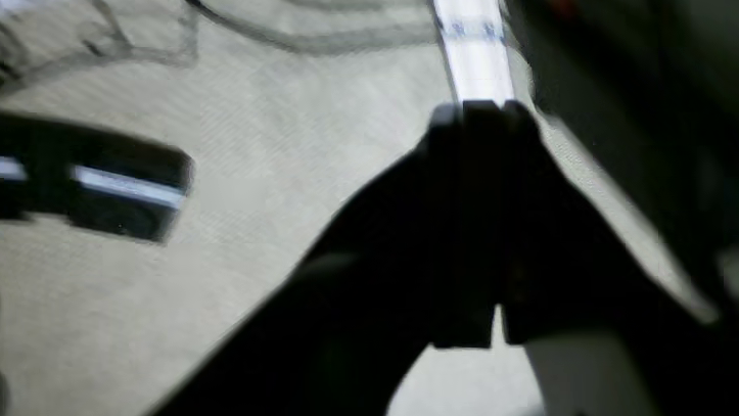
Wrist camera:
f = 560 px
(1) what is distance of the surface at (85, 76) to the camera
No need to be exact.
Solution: 58 cm
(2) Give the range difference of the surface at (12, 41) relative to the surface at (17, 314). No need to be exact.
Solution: -20 cm
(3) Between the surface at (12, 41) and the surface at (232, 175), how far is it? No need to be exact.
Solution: 23 cm
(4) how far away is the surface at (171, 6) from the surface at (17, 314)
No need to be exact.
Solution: 44 cm
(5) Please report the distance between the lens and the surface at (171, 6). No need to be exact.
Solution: 54 cm
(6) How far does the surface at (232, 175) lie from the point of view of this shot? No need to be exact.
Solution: 66 cm
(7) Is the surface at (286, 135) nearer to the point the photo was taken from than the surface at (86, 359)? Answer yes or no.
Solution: yes
